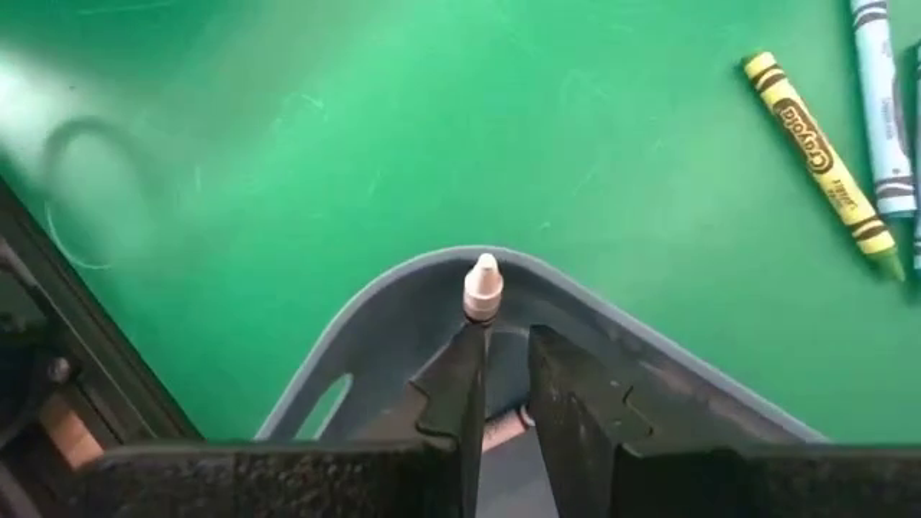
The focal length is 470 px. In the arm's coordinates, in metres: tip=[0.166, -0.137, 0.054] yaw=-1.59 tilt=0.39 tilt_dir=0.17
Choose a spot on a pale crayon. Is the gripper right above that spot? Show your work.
Pale crayon: pixel (482, 282)
Where the gripper would land: (506, 321)
Offset right in the image ≈ -0.005 m
Offset up in the image ≈ 0.015 m
Image right, in the arm's axes = (cos(yaw), sin(yaw)) = (cos(-1.59), sin(-1.59)) = (-0.019, -1.000)
Image up, in the arm's axes = (-sin(yaw), cos(yaw)) = (1.000, -0.019)
Move = offset right × image right + offset up × image up = -0.005 × (-0.019, -1.000) + 0.015 × (1.000, -0.019) = (0.015, 0.005) m
Goal = tip + move = (0.166, -0.137) + (0.015, 0.005) = (0.181, -0.132) m
Distance to move = √(0.015² + 0.005²) = 0.016 m
Lined up (within 0.02 m)? 0.016 < 0.02, so yes
